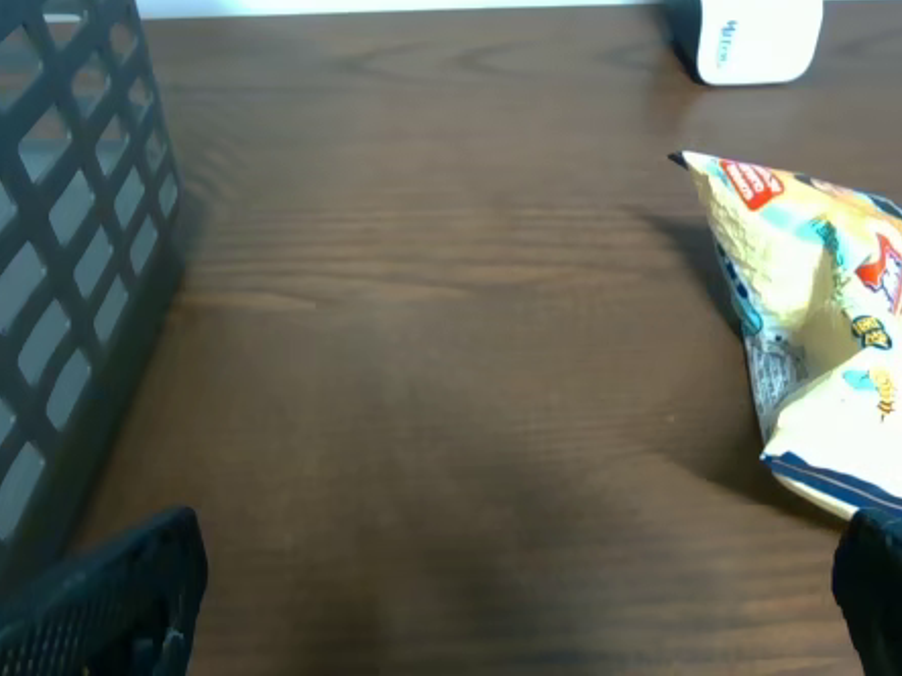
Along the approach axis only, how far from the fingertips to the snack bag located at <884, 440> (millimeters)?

Roughly 78 millimeters ahead of the tips.

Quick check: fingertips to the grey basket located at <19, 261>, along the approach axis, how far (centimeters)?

About 10.7 centimeters along the axis.

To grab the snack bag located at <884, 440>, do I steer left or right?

I'm going with right.

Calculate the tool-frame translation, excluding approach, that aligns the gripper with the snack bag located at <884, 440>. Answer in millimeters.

It's 103 millimeters right and 41 millimeters down in the gripper's frame.

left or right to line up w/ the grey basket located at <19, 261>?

Left, judging by the image.

